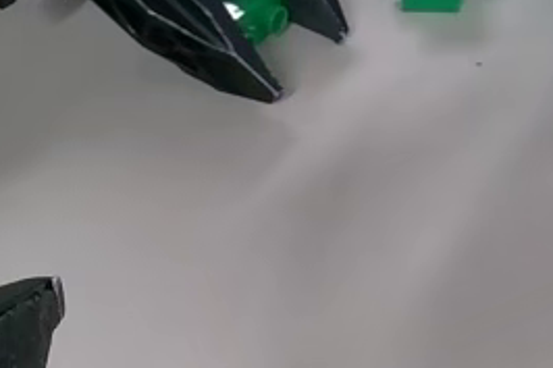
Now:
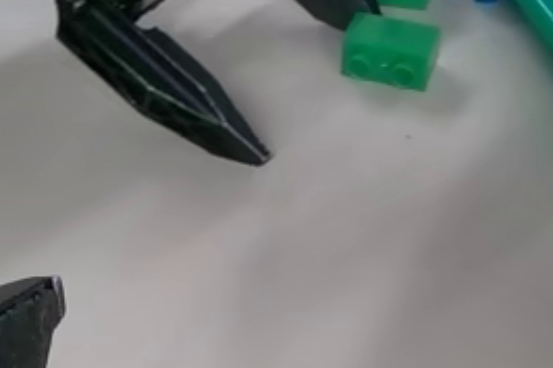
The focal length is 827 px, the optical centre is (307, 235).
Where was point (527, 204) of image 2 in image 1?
out of view
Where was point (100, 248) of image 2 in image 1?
[147, 166]
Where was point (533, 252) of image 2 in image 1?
out of view
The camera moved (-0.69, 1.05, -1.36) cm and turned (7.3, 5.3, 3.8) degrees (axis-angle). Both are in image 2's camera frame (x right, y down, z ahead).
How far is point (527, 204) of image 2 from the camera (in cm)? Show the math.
Match in image 1: out of view, so can't triangulate
Estimated depth ≈ 26.2 cm
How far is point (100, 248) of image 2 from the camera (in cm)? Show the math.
Match in image 1: (147, 166)
Lens distortion: small
With the camera's turn undone = (147, 166) rotated by (-7.3, -5.3, -3.8) degrees = (65, 285)
Shift in y = 285 - 248 = 37 px
Pixels from centre = 285 - 235 = 50 px
Depth = (focal length × move down - pixels from centre × move ahead) / shift = (827 × 1.05 - 50 × (-1.36)) / 37 = (868.35 - (-68)) / 37 = 936.35 / 37 = 25.3 cm
